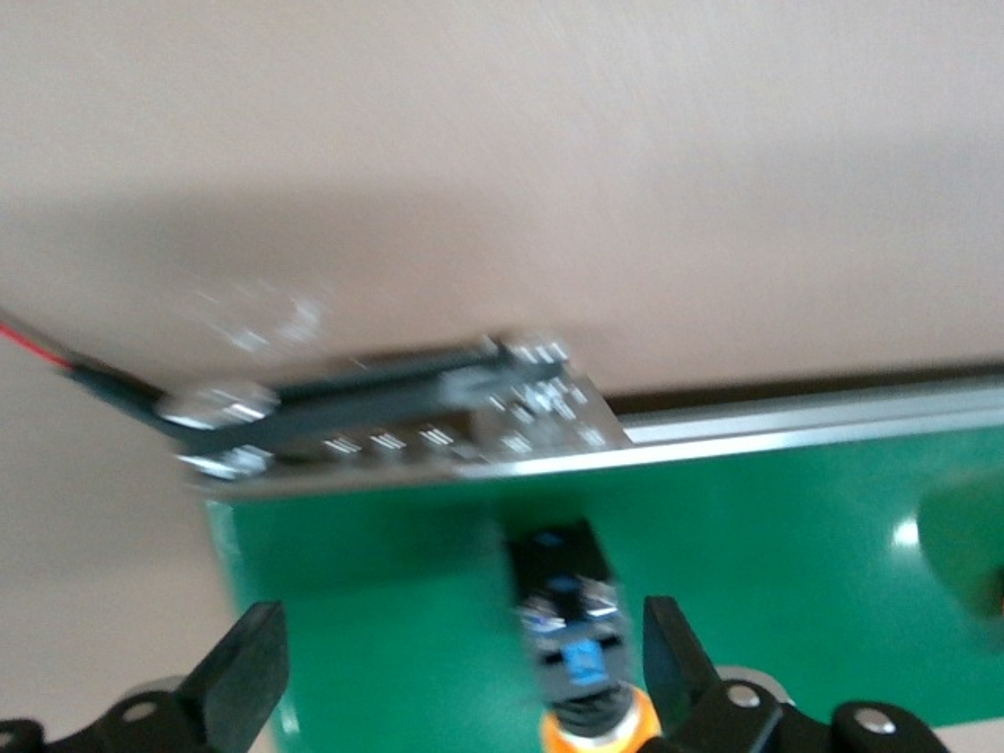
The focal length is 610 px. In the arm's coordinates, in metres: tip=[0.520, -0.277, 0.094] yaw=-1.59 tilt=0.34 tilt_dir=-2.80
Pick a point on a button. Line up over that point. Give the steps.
Button: at (571, 642)
Going straight down, the gripper lands at: (461, 535)
Gap right in the image ≈ 0.029 m
Gap up in the image ≈ -0.016 m
Image right, in the arm's axes = (cos(yaw), sin(yaw)) = (cos(-1.59), sin(-1.59)) = (-0.019, -1.000)
Image up, in the arm's axes = (-sin(yaw), cos(yaw)) = (1.000, -0.019)
Move = gap right * image right + gap up * image up = 0.029 * (-0.019, -1.000) + (-0.016) * (1.000, -0.019) = (-0.017, -0.029) m
Goal = tip + move = (0.520, -0.277) + (-0.017, -0.029) = (0.503, -0.306) m
Length of the move = sqrt((-0.017)^2 + (-0.029)^2) = 0.034 m
Lined up before the move (within 0.02 m)? 0.034 >= 0.02, so no
